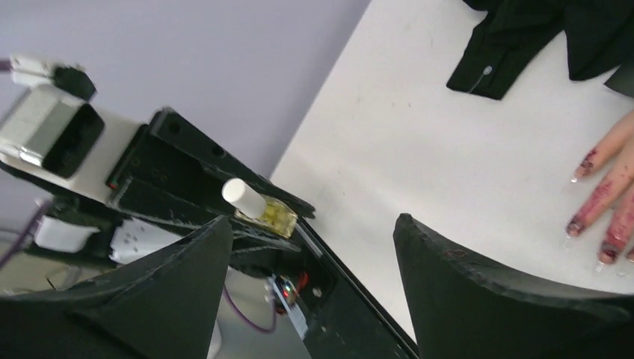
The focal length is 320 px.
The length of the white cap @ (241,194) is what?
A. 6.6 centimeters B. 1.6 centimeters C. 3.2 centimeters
C

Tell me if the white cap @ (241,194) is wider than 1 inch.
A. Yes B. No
B

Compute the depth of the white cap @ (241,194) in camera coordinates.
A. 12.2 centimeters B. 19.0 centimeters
B

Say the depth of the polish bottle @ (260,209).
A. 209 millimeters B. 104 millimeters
A

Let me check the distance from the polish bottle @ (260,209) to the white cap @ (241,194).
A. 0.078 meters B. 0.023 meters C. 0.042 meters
B

